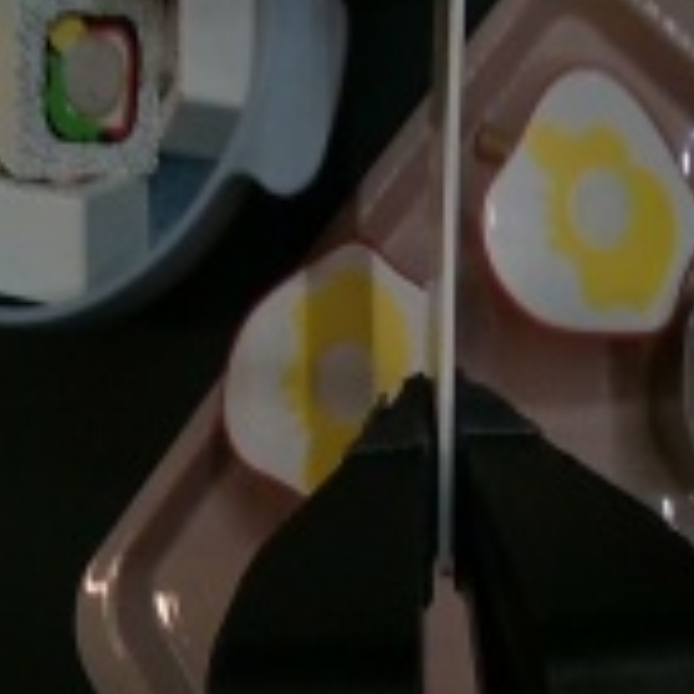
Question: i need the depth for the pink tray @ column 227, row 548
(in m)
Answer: Roughly 0.242 metres

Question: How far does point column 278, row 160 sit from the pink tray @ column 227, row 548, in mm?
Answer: Roughly 93 millimetres

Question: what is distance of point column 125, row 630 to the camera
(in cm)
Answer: Roughly 23.2 centimetres

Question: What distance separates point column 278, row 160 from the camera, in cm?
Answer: Roughly 19.6 centimetres

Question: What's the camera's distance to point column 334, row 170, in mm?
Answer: Roughly 254 millimetres

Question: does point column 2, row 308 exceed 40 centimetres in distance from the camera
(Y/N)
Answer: N

